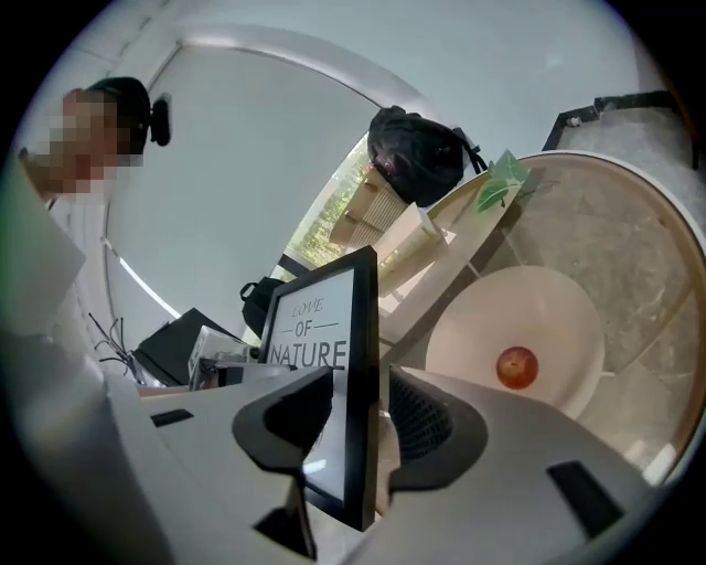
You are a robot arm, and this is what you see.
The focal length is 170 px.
At what distance from the camera does point (449, 360) appear (cm)? No need to be exact. Say it as you would aloud.
Answer: Forty-two centimetres
Please verify whether the lens is less than 40 centimetres from point (434, 187). Write 1 for yes and 0 for no.
Answer: 0
What's the camera's distance to point (437, 249) (cm)? No need to be exact. Say it as you would aloud.
Answer: Thirty-five centimetres
depth from camera for point (337, 337)
(Unit: cm) No need to be exact. Say it as you would aloud.
Answer: Twelve centimetres
Is point (414, 415) further away from the camera than point (296, 193)? Write 1 for yes and 0 for no.
Answer: 0
Estimate the distance from the camera to point (396, 377). (Unit: cm) No need to be exact. Say it as you would aloud.
Answer: Ten centimetres
